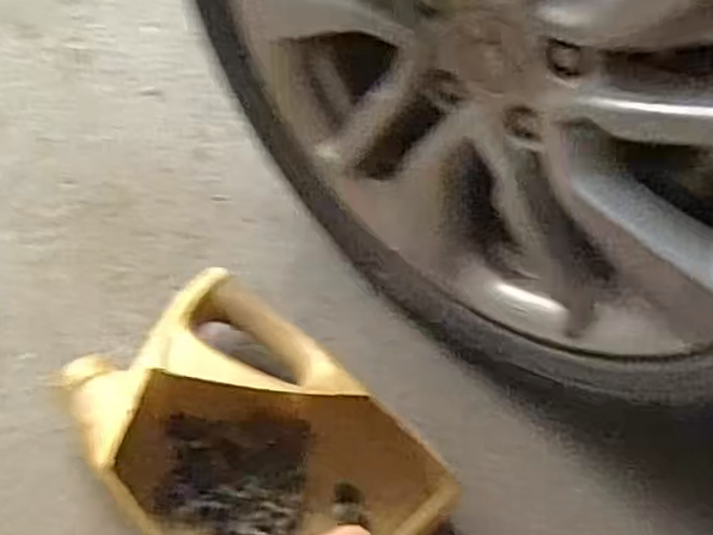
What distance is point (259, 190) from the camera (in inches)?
33.11

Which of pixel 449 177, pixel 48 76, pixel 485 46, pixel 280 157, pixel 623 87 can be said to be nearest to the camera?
pixel 623 87

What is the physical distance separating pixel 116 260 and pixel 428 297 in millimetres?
306

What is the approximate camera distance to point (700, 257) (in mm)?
497

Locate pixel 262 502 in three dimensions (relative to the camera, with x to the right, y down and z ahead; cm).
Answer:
(-7.9, 19.8, 68.0)

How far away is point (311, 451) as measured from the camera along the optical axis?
0.687 meters

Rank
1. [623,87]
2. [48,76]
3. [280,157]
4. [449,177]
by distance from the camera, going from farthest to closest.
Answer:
[48,76]
[280,157]
[449,177]
[623,87]

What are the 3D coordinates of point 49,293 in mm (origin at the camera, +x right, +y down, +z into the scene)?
(-291, 25, 752)

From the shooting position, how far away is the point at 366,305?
2.506 feet

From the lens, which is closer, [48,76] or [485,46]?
[485,46]

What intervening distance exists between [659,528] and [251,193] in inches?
19.17

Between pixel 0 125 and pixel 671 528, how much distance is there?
746mm

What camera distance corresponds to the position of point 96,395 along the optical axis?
0.624 m

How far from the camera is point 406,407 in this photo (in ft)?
2.429

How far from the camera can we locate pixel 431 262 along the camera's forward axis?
709 mm

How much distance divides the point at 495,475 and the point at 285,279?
26.8cm

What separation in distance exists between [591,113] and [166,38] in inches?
23.90

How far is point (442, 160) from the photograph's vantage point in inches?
25.18

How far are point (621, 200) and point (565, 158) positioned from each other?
0.148 feet

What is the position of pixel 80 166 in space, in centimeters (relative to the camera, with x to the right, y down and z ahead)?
(-28.6, -10.4, 82.6)

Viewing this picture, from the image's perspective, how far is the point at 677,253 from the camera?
1.664ft

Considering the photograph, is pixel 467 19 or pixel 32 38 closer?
pixel 467 19

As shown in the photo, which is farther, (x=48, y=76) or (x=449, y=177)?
(x=48, y=76)
